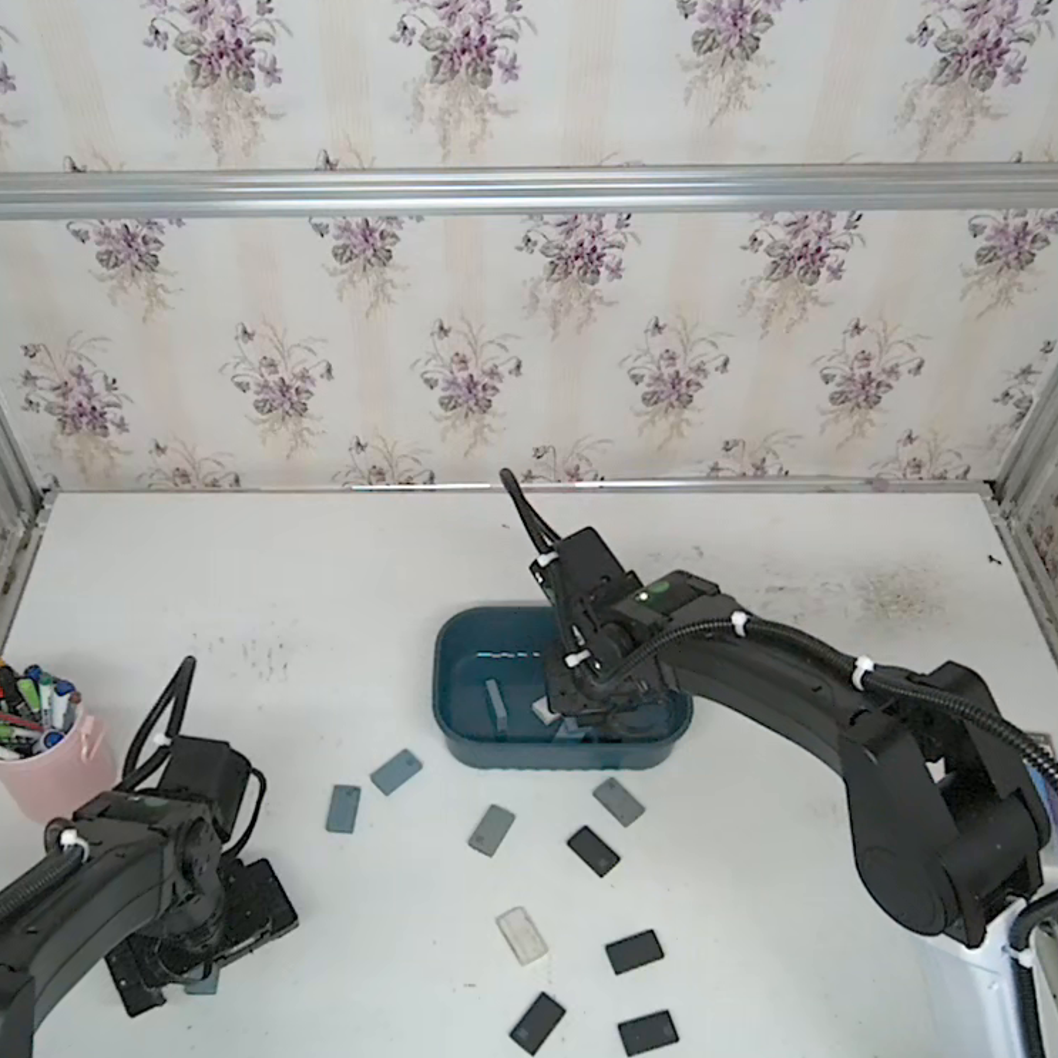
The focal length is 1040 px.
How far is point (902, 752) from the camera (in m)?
0.545
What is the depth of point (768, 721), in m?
0.647
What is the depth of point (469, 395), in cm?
116.8
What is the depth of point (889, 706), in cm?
57.2
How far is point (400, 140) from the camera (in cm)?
95.7
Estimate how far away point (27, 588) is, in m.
1.124
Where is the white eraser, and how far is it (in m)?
(526, 944), 0.872 m
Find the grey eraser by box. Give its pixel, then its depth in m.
(625, 809), 0.962 m
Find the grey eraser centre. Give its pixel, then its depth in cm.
(494, 822), 94.9 cm
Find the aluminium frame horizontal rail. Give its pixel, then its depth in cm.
(372, 191), 97.1 cm
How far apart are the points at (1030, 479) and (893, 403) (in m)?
0.195
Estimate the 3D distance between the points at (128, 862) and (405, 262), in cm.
68.2
